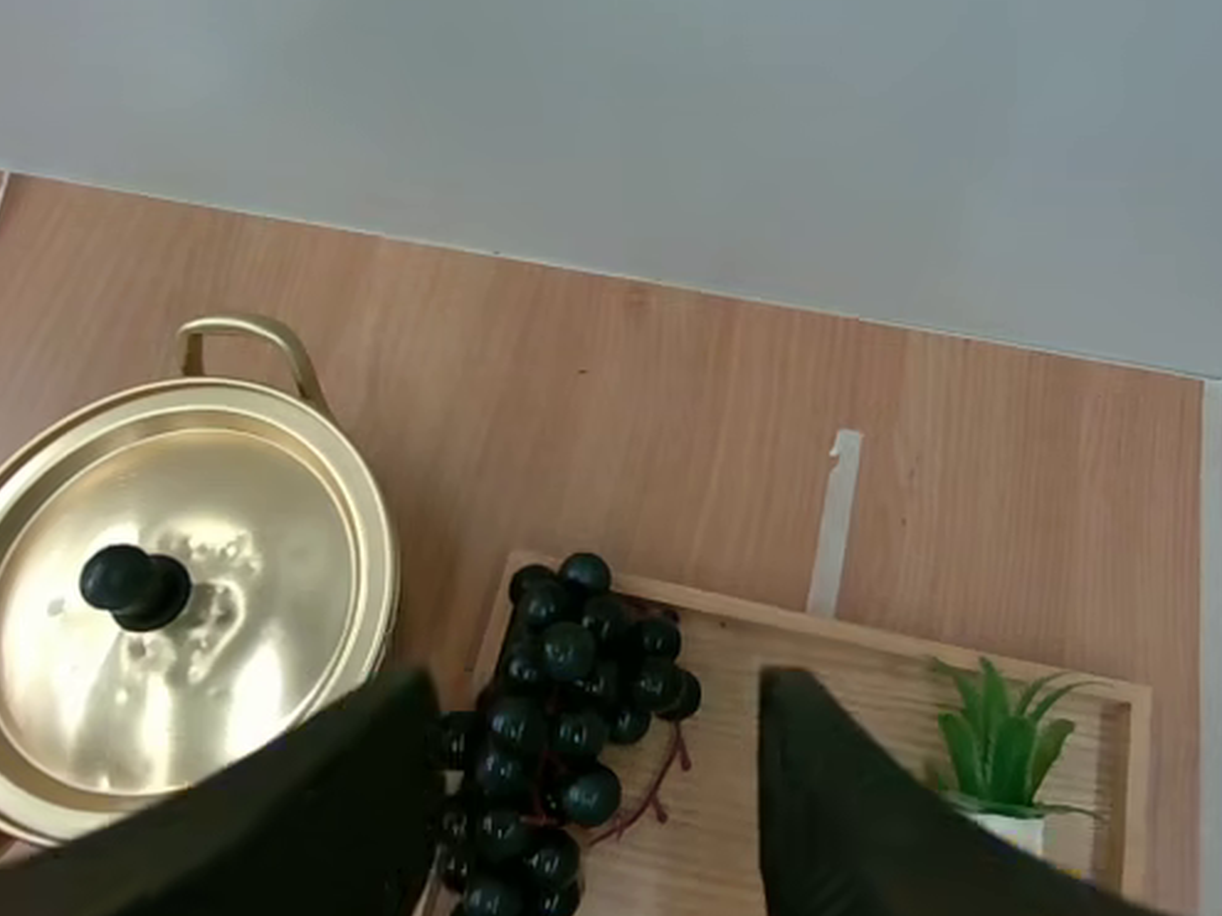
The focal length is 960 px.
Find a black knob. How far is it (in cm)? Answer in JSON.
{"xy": [134, 583], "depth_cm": 31.8}
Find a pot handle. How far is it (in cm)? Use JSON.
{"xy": [265, 329], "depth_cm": 36.4}
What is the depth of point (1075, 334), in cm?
44.1
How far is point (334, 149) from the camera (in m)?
0.43
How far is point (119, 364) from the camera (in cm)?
46.4
